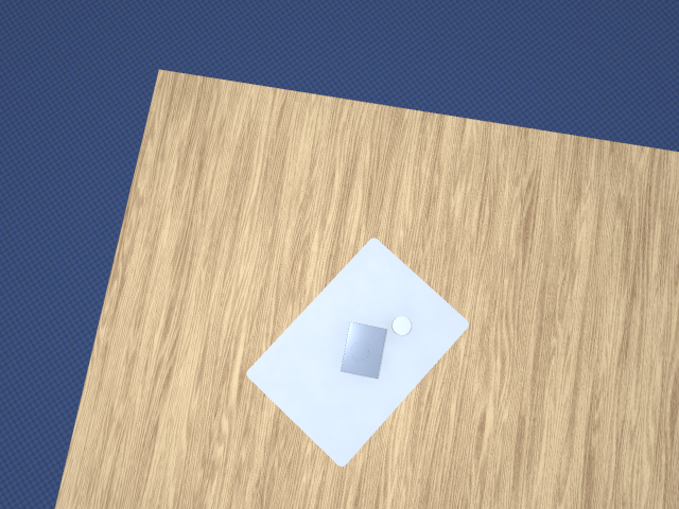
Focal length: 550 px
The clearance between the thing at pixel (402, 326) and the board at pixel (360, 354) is 1.2 cm.
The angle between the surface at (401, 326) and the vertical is 90°.
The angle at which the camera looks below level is 81°.
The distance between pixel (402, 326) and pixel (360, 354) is 9.3 cm.
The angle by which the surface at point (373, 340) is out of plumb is 90°.
